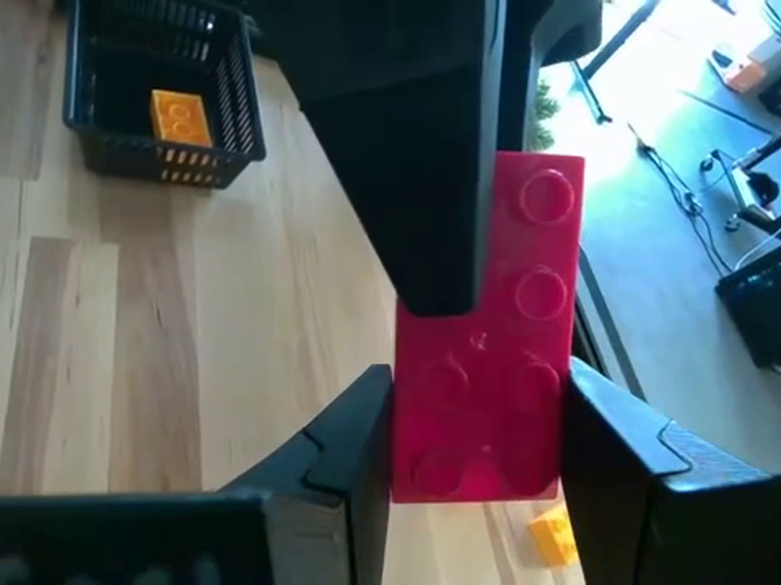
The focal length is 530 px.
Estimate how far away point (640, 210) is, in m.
2.645
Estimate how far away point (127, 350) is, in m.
0.296
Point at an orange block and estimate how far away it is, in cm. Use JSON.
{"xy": [178, 112], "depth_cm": 36.9}
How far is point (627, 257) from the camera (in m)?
2.351
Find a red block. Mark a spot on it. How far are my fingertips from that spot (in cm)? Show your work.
Where the fingertips would meet: pixel (469, 382), depth ≈ 10.9 cm
Red block: pixel (482, 374), depth ≈ 8.9 cm
Ahead = object depth − fingertip depth = 8.9 − 10.9 = -2.0 cm
Right of the fingertips ≈ 0.0 cm
Down from the fingertips ≈ -0.5 cm
Distance = √(ahead² + right² + down²) = √((-2.0)² + 0.0² + (-0.5)²) = 2.1 cm
